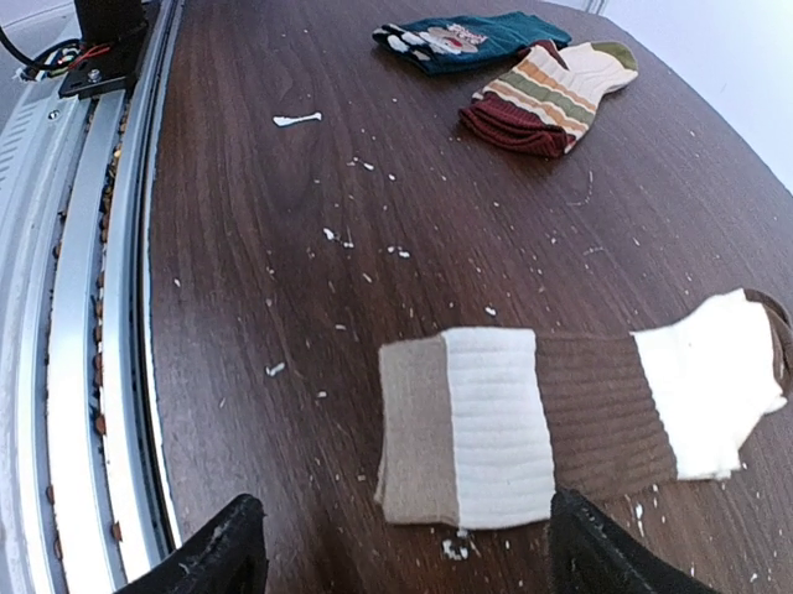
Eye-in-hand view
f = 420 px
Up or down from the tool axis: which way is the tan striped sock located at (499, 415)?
down
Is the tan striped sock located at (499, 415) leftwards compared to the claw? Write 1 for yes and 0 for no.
0
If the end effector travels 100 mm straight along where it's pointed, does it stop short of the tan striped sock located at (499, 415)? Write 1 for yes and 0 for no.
0
